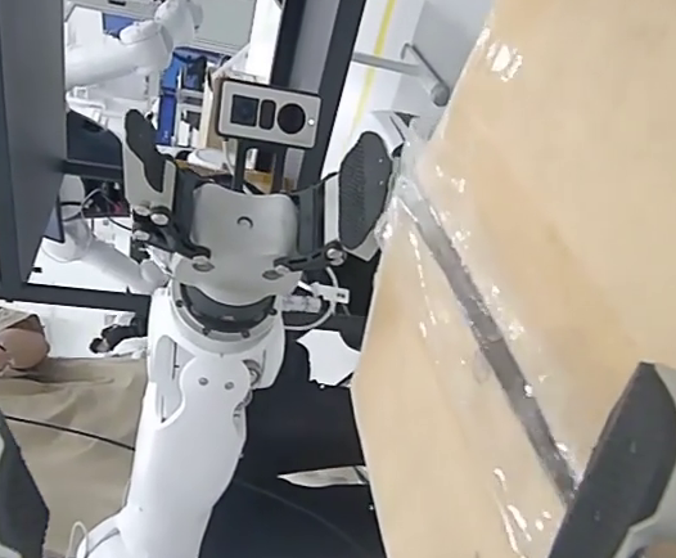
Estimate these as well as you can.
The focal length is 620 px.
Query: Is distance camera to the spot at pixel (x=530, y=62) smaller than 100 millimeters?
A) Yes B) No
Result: B
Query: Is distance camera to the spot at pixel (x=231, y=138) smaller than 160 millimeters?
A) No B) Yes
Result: A
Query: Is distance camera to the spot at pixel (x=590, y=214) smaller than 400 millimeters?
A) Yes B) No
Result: A
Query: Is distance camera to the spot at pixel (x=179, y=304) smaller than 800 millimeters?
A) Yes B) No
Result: A
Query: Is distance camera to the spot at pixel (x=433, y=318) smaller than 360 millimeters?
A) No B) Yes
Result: B
